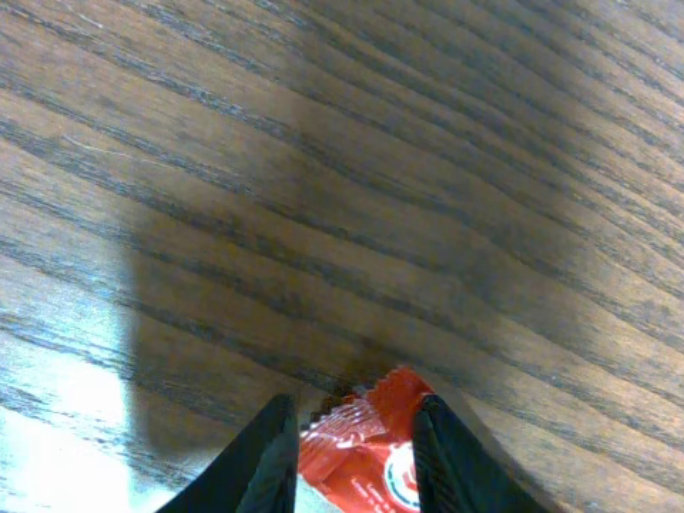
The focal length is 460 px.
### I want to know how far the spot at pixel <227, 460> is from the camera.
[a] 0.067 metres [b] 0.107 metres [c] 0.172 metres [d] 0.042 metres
[a]

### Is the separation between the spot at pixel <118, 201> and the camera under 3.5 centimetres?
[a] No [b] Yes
[a]

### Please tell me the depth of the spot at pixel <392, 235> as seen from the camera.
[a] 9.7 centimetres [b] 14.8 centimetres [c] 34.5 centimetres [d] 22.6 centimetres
[a]

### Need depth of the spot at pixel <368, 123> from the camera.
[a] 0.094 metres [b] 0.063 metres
[a]

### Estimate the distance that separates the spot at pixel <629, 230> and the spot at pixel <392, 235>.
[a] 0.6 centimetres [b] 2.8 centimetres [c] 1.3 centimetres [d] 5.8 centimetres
[d]

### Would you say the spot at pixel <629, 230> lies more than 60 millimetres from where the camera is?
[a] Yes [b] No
[a]

